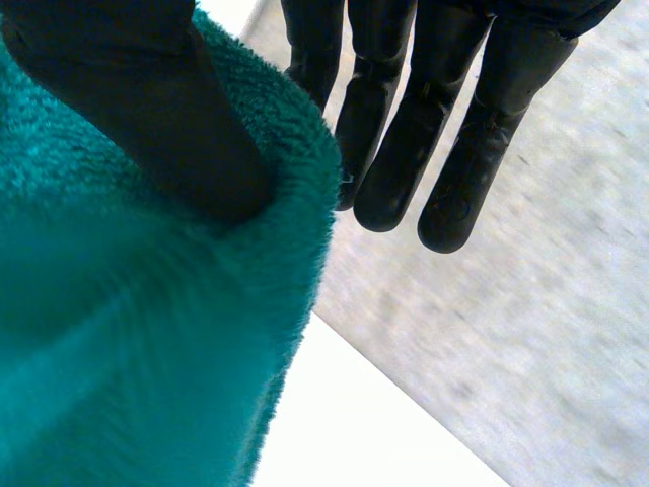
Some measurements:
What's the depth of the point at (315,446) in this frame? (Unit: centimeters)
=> Approximately 49.0 centimeters.
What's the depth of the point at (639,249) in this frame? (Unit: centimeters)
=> Approximately 54.3 centimeters.
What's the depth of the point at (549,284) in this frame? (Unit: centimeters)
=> Approximately 59.4 centimeters.
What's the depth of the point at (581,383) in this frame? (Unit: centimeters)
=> Approximately 57.0 centimeters.
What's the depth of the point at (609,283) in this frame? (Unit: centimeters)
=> Approximately 55.8 centimeters.
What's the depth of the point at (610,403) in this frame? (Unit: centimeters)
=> Approximately 55.3 centimeters.
